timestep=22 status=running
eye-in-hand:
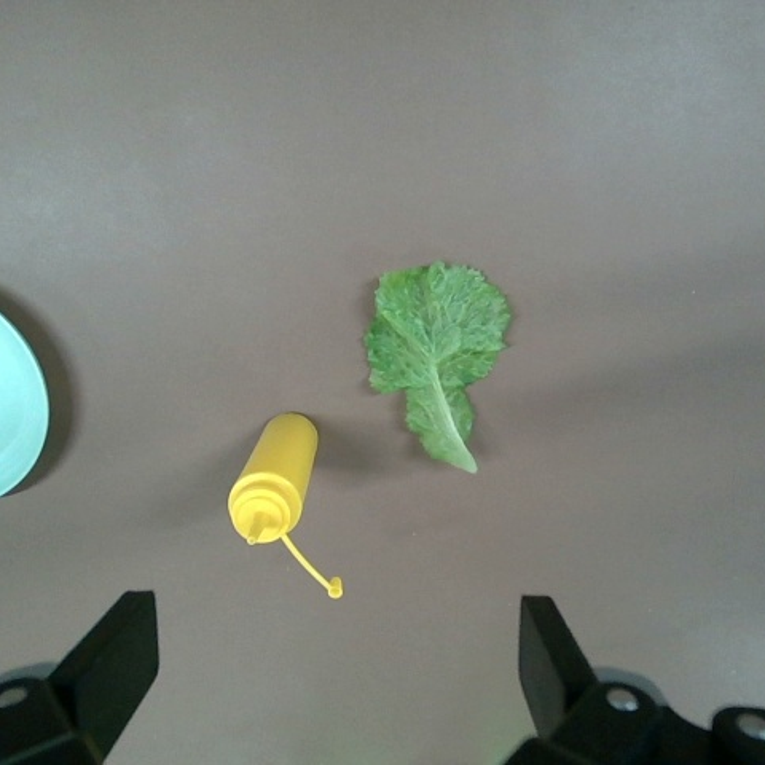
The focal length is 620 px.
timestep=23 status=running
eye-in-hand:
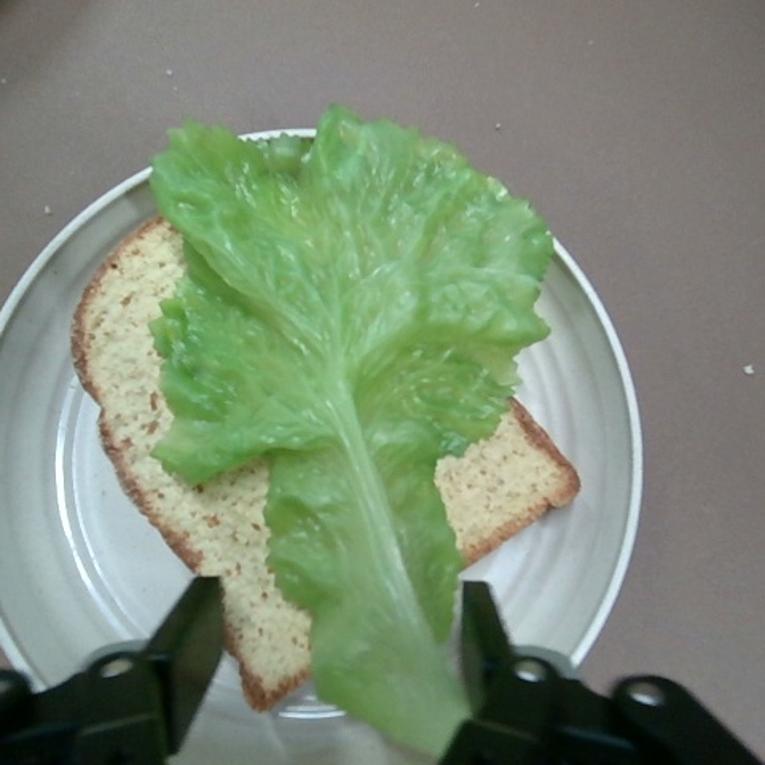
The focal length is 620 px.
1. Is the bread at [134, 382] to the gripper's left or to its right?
Going by the photo, left.
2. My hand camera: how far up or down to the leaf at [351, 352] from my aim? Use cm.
Approximately 6.8 centimetres up.
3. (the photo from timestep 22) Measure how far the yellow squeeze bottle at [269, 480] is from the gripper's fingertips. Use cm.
24.0 centimetres, roughly.
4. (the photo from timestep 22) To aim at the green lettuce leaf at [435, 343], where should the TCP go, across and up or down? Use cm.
5.4 centimetres to the right and 5.4 centimetres up to line up with the green lettuce leaf at [435, 343].
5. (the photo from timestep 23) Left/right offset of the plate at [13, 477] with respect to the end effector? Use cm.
I'd say 10.2 centimetres to the left.
